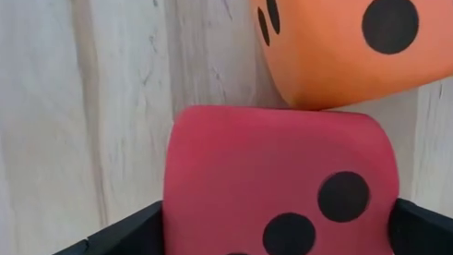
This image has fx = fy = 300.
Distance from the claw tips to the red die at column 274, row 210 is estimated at 15 mm.
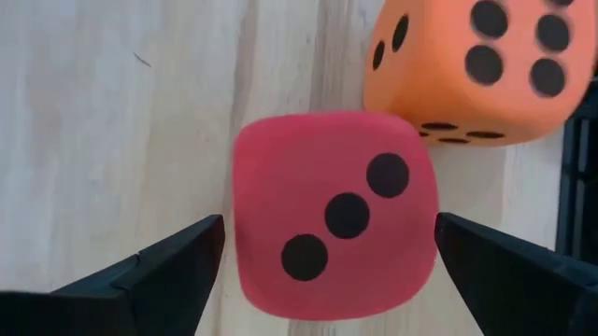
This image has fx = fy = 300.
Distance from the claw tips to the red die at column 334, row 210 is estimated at 6 mm.
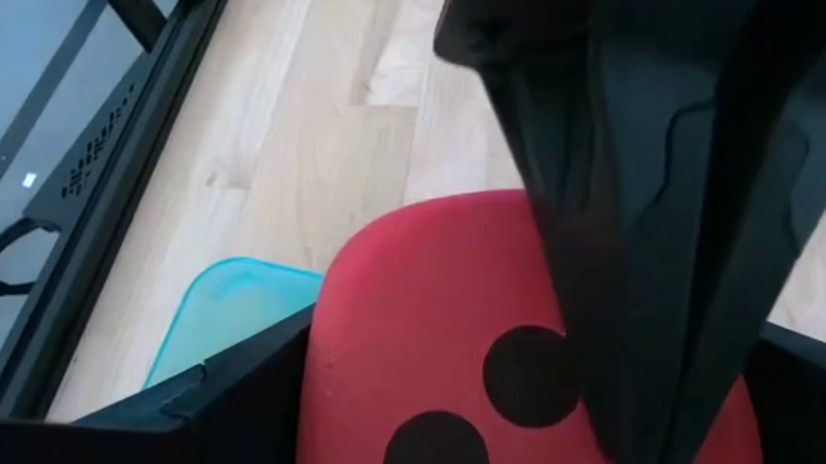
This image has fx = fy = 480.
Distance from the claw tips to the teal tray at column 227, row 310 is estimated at 194 mm.
